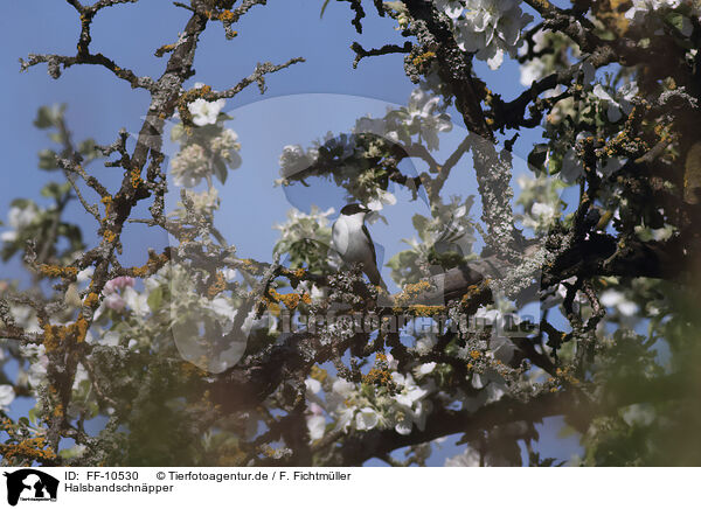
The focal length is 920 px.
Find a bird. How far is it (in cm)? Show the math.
Location: (355, 241)
Edge pixels: (342, 208), (384, 290)
Size in the image = √((384 - 342)² + (290 - 208)²) = 92 px
Physical size ≈ 12.0 cm
Distance from the camera = focal length × physical size / size in the image = 920 × 12.0 / 92 = 120.0 cm
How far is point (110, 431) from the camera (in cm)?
116.5
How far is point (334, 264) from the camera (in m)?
1.210
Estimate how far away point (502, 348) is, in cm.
123.0
